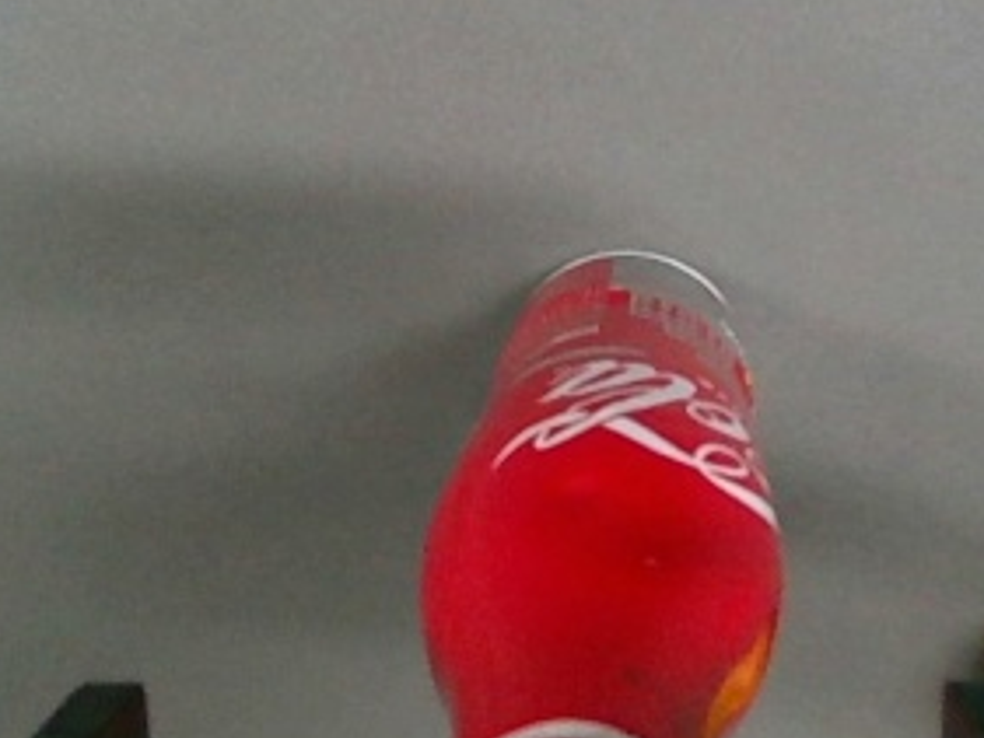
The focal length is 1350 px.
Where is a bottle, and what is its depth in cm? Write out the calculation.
Location: (604, 578)
Edges: (431, 662), (760, 676)
Size in pixels = sqrt((760 - 431)^2 + (676 - 662)^2) = 329 px
Physical size ≈ 3.8 cm
Depth = focal length * physical size / size in pixels = 1350 * 3.8 / 329 = 15.6 cm
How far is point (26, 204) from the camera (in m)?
0.29
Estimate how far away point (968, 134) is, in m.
0.28
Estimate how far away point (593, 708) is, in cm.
13.4
